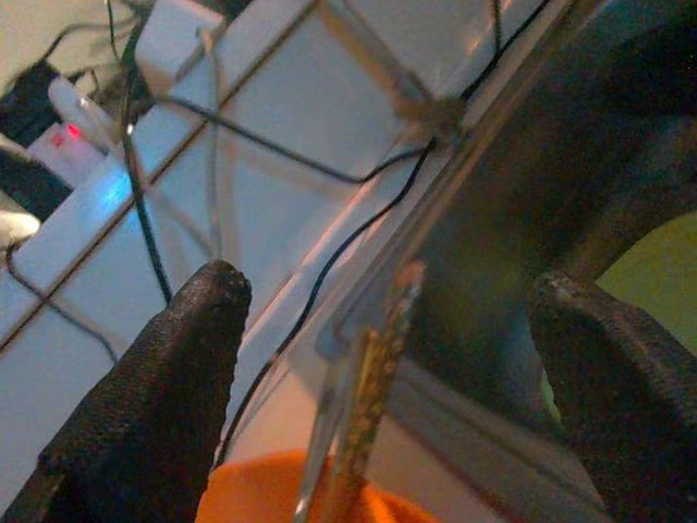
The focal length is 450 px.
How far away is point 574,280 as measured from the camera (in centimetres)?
8.7

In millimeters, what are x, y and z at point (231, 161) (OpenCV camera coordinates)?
(-116, -97, 418)

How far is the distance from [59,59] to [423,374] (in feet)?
1.407

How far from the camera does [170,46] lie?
0.357 meters

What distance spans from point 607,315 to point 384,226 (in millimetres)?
374

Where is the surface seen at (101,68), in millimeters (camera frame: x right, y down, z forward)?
(-237, -184, 409)

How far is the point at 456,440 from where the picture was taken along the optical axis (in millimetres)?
198

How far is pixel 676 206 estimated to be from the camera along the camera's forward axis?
397 millimetres

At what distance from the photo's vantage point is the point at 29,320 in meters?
0.365

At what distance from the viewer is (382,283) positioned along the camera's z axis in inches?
14.72

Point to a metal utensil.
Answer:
[376, 372]

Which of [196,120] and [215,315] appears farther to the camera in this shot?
[196,120]

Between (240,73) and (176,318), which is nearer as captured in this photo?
(176,318)

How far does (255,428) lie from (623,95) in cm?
47.0

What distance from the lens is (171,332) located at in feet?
0.239

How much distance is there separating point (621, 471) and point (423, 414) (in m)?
0.162

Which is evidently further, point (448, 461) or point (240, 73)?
point (240, 73)

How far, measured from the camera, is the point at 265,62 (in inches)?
16.23
